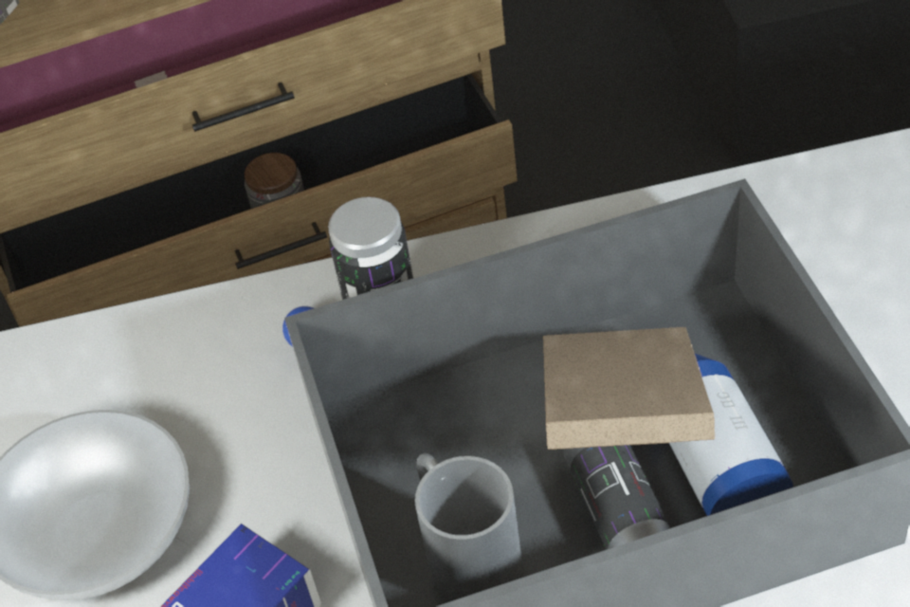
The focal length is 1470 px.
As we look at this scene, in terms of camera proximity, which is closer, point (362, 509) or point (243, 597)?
point (243, 597)

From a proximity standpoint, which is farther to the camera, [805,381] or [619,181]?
[619,181]

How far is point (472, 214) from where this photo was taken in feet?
8.377

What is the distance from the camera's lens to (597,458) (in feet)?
3.750

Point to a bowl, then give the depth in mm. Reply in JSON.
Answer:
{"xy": [88, 504], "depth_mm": 1223}

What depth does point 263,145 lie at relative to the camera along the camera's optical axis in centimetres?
234.4

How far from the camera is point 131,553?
3.891 feet

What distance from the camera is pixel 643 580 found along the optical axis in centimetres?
104.3

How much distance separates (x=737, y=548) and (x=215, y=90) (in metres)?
1.177

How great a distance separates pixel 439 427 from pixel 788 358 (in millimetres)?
299

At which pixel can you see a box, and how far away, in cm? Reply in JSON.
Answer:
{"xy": [624, 389], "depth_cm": 107.2}

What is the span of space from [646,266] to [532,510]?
238 mm

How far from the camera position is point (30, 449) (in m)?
1.224

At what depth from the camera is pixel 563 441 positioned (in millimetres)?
1026

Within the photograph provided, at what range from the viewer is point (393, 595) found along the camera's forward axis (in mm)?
1139

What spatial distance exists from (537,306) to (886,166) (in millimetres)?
386

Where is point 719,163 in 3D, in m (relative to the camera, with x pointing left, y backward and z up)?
(-0.495, -2.752, 0.261)

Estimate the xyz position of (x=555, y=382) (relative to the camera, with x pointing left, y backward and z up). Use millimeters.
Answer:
(-74, -1097, -59)

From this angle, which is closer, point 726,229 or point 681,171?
point 726,229
